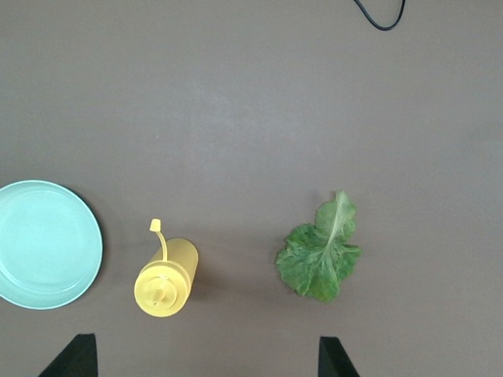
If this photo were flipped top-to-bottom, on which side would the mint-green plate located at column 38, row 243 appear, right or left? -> left
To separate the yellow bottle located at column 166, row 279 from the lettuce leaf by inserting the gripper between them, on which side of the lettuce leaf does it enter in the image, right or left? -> left
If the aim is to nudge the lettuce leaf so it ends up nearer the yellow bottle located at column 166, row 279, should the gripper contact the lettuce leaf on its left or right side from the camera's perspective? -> right
